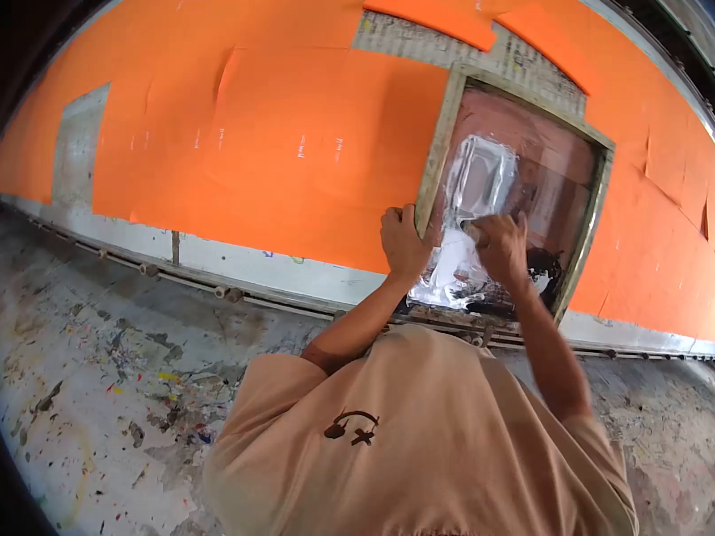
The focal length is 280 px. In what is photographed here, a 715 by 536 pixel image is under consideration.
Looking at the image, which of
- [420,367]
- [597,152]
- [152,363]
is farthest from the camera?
[152,363]

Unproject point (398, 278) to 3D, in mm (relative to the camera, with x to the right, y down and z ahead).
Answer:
(76, 18, 503)

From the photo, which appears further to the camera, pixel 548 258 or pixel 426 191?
pixel 548 258

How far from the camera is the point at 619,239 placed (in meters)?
0.50

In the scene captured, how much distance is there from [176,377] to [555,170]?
131.5cm

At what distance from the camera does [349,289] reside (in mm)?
621

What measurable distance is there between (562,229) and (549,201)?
8.3 cm

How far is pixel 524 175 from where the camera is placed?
51.1 cm

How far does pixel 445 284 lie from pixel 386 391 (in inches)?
15.17

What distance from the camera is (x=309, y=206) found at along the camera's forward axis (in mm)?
586

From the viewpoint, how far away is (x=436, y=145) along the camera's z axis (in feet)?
1.54

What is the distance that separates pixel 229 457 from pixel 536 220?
69.4 centimetres

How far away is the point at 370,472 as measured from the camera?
0.17 meters

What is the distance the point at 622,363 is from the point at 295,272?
233.7 centimetres

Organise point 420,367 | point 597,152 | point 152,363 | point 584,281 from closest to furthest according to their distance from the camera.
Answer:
point 420,367
point 597,152
point 584,281
point 152,363

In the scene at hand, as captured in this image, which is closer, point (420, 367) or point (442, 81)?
point (420, 367)

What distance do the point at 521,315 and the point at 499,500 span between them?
33.5 centimetres

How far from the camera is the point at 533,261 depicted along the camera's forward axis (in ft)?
1.85

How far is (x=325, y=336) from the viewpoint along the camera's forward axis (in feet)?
1.37

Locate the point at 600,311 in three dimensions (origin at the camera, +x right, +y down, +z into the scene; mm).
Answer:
(733, 129, 585)

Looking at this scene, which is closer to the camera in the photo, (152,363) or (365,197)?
(365,197)

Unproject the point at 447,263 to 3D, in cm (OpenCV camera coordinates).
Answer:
(19.8, -1.0, 58.4)

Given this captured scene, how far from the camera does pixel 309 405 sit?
246mm
